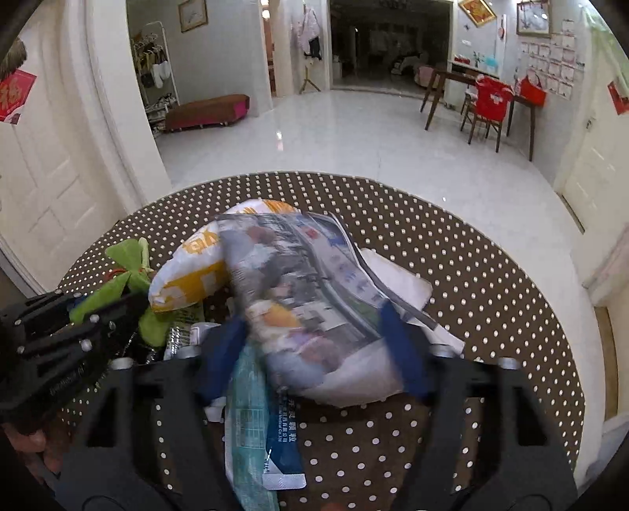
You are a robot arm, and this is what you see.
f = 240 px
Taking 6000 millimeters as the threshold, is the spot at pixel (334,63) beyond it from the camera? No
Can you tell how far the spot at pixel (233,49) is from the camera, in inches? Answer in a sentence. The range from the camera to the spot at pixel (233,49) is 84.8 inches.
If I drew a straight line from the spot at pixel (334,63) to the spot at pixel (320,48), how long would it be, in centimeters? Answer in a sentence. The straight-line distance between the spot at pixel (334,63) and the spot at pixel (320,48) is 64.4 centimeters.
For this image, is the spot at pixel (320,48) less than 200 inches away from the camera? Yes
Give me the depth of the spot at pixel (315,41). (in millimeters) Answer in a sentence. Along the camera's viewing axis, the spot at pixel (315,41) is 2945 millimeters out.
